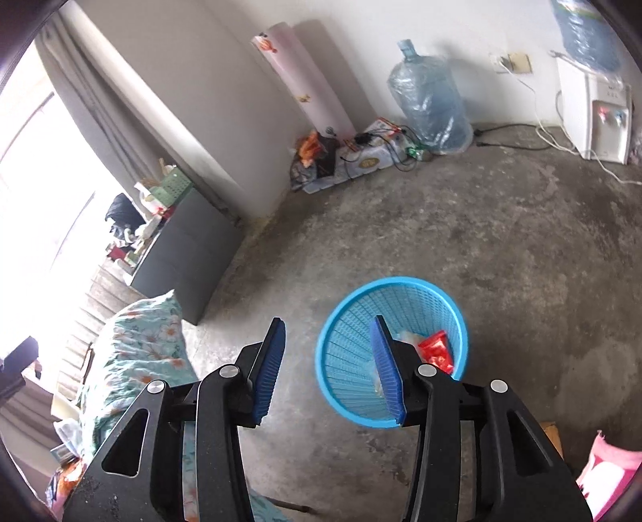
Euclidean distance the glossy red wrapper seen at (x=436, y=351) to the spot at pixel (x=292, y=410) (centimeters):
42.0
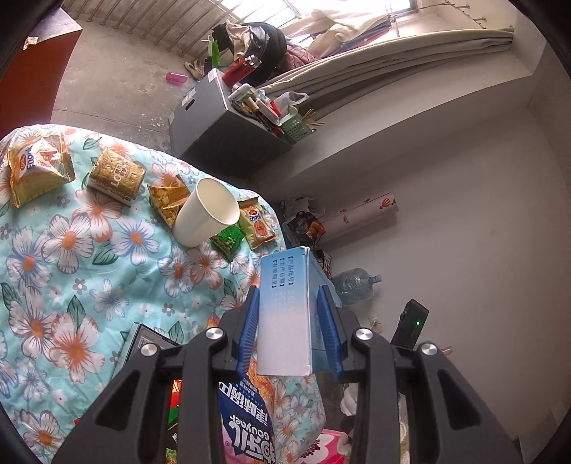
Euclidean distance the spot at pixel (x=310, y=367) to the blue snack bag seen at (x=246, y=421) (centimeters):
14.8
